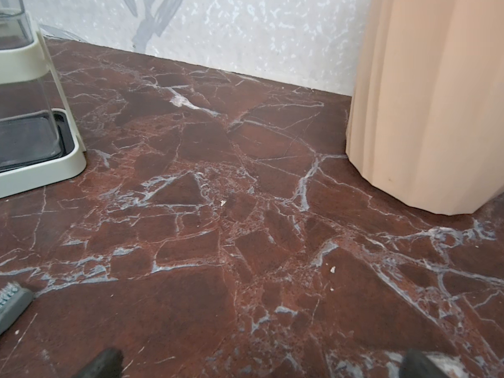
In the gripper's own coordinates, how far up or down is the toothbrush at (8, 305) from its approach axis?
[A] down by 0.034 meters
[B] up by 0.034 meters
A
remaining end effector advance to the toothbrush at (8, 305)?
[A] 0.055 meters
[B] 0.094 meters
A
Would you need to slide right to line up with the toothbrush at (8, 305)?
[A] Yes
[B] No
B
